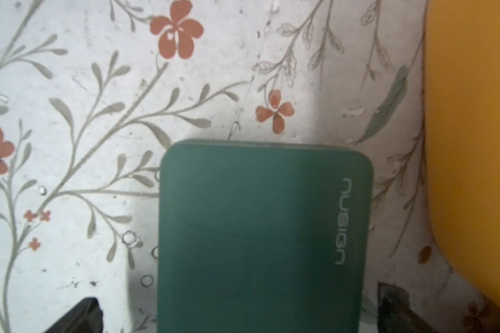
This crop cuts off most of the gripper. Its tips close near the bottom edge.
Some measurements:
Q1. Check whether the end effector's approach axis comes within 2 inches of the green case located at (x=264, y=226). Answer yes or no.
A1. Yes

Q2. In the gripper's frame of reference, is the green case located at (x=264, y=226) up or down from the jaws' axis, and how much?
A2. 2.7 centimeters up

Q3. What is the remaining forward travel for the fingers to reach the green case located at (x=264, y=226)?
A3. ~1.0 centimeters

